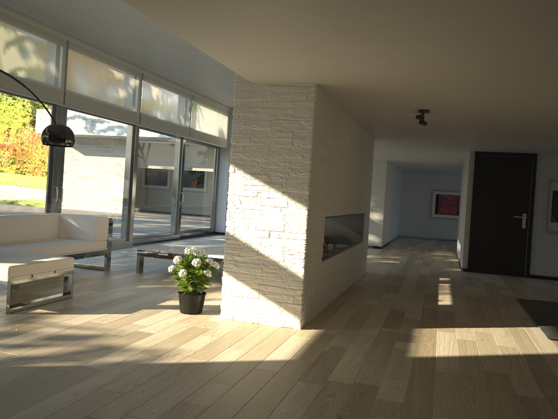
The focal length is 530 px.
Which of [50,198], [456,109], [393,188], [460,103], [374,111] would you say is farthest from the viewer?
[393,188]

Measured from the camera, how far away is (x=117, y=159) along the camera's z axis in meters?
8.59

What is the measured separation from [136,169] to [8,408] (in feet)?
22.7

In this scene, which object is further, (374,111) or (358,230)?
(358,230)

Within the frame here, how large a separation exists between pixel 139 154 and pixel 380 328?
6.27 m

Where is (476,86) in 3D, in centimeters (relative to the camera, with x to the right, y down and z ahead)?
(146, -91, 388)

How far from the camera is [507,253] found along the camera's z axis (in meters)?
8.40

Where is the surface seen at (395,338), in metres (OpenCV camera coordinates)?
(0.91, 1.00, 4.13)

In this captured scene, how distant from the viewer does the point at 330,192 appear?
16.2 feet

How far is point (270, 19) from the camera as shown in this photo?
269cm

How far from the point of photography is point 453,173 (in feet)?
48.8

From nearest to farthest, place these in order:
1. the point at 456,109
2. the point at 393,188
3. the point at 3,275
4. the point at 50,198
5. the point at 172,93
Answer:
the point at 3,275 → the point at 456,109 → the point at 50,198 → the point at 172,93 → the point at 393,188

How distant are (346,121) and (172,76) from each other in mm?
4996

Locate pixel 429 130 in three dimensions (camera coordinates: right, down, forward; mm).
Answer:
(1824, -963, 6382)

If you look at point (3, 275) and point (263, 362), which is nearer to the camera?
point (263, 362)

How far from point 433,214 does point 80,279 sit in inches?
471

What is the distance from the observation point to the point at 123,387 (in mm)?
2791

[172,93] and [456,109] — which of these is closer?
[456,109]

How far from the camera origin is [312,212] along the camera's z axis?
430 cm

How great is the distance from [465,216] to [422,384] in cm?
601

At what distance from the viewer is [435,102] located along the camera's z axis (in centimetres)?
460

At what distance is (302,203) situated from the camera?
165 inches

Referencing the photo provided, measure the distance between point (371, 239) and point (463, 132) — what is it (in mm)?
5595
